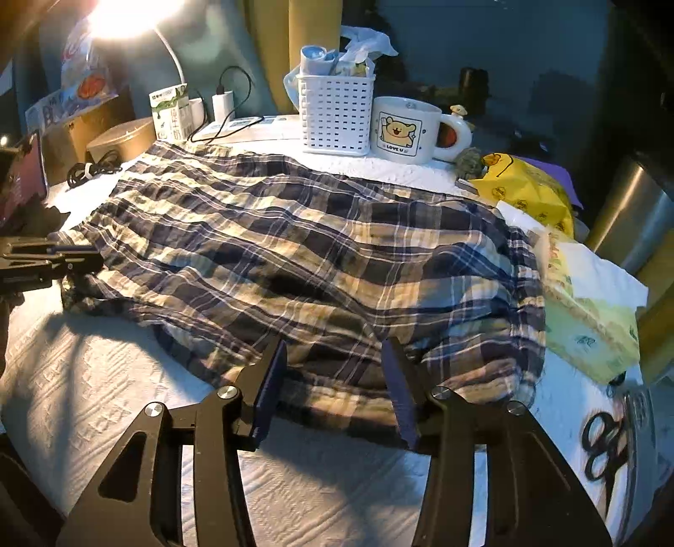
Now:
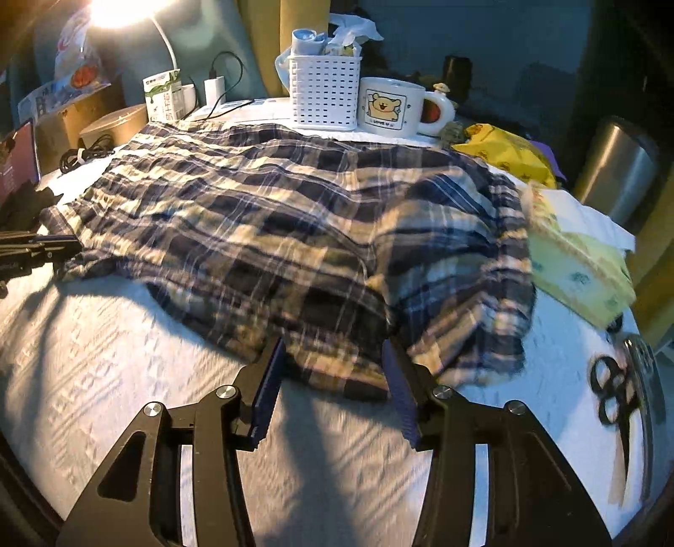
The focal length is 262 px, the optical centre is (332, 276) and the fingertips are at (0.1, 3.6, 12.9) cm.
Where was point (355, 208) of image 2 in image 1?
[364, 263]
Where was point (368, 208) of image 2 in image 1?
[379, 266]
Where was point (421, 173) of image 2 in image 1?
[440, 235]
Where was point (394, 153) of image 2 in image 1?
[412, 210]
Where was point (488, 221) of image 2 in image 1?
[507, 283]
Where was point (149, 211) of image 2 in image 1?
[157, 255]
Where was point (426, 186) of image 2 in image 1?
[446, 258]
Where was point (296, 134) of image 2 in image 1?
[305, 169]
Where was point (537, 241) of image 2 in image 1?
[549, 305]
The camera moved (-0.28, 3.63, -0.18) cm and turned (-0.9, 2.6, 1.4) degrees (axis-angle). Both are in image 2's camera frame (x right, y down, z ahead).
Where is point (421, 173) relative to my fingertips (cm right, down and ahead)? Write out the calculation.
Same point in image 1: (440, 235)
Lens distortion: too large to triangulate
Depth ≈ 15.2 cm
Right of the camera ≈ 5.7 cm
Down from the camera ≈ -6.6 cm
From the fingertips = (right, down, depth) - fingertips = (5.7, -6.6, 15.2) - (0.1, 3.6, 12.9) = (5.6, -10.2, 2.3) cm
Between the fingers? no
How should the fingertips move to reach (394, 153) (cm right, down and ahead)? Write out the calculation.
Same point in image 1: (412, 210)
Lens distortion: too large to triangulate
Depth ≈ 17.0 cm
Right of the camera ≈ 4.4 cm
Down from the camera ≈ -8.9 cm
From the fingertips = (right, down, depth) - fingertips = (4.4, -8.9, 17.0) - (0.1, 3.6, 12.9) = (4.3, -12.5, 4.1) cm
Between the fingers? no
